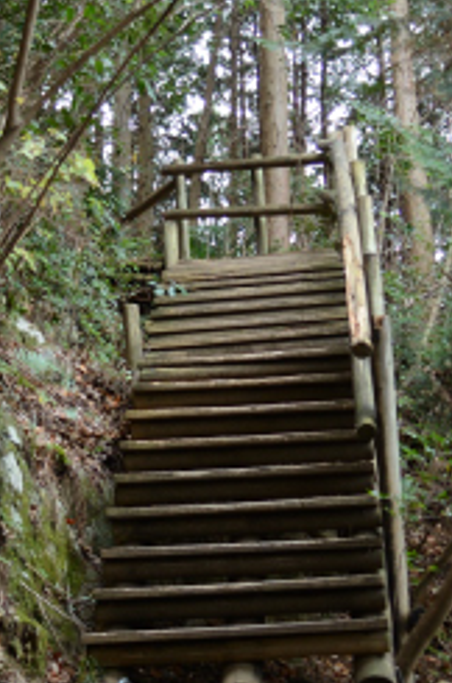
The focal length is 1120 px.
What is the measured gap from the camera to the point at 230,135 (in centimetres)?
2250

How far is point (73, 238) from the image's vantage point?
10.3 meters

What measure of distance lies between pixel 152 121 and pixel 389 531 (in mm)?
15059

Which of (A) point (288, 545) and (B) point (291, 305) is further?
(B) point (291, 305)

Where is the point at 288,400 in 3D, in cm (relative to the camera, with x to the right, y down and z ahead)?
(47, 45, 841)

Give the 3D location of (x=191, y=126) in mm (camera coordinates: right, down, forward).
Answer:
(-719, -4391, 23110)

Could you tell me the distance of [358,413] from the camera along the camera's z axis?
7.62 meters

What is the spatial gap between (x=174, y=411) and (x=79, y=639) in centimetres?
195

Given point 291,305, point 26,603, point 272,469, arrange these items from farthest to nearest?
point 291,305, point 272,469, point 26,603

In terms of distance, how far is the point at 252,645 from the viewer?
6767mm

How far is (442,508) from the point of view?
10335 mm

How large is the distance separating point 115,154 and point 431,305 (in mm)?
6188

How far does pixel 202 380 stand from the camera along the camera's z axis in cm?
864

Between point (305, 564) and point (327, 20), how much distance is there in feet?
48.6

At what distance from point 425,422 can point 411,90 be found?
5380 mm

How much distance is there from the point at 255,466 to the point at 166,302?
261 cm

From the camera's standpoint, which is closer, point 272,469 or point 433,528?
point 272,469

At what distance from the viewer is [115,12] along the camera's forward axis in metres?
6.50

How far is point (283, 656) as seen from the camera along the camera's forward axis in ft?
22.2

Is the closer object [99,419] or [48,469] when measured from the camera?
[48,469]

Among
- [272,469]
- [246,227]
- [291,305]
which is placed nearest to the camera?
[272,469]

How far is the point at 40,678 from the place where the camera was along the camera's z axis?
244 inches

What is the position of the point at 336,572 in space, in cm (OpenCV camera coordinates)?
(73, 154, 740)
